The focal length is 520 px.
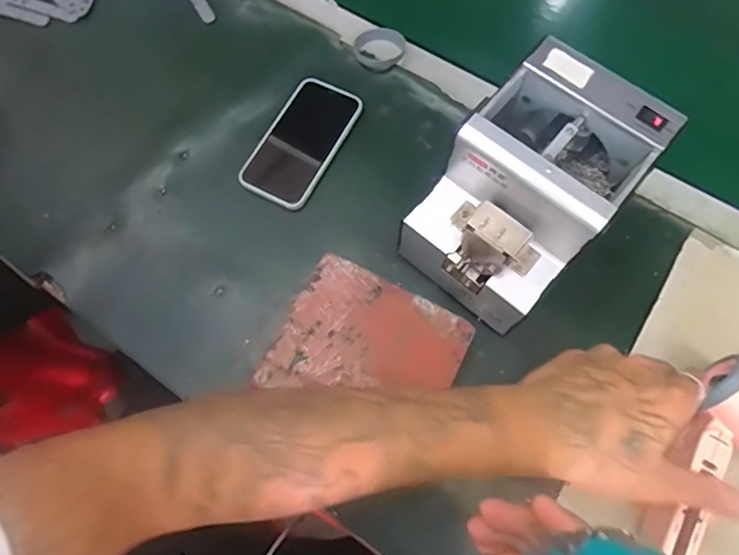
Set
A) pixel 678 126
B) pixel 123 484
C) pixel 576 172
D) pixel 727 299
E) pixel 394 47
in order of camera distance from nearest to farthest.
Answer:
pixel 123 484 → pixel 678 126 → pixel 576 172 → pixel 727 299 → pixel 394 47

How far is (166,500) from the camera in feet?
0.977

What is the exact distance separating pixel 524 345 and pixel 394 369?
12.5cm

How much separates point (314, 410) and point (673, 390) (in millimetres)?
226

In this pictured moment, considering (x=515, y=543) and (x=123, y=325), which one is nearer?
(x=515, y=543)

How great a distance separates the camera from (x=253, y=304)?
486mm

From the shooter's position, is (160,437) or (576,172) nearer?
(160,437)

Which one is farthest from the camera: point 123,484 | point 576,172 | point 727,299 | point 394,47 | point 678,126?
point 394,47

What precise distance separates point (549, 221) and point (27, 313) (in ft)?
2.262

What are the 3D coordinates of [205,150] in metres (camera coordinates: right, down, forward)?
(-0.169, -0.131, 0.526)

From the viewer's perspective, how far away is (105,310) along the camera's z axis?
48.4 centimetres

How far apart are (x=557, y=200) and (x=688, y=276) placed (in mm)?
210

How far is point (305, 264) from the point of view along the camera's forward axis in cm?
50.0

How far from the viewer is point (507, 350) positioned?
1.547 ft

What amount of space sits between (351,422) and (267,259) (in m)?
0.217

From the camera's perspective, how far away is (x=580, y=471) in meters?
0.325

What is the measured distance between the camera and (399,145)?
1.792ft

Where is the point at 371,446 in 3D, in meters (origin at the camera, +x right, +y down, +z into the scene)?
(0.000, 0.101, 0.323)

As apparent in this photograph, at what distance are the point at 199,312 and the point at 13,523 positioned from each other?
25.1 centimetres

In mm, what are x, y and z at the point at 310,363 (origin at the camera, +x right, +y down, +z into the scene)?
(-49, 69, 431)

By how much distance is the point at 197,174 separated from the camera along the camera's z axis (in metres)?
0.518

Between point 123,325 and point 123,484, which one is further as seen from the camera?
point 123,325

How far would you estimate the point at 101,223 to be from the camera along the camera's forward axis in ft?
1.665
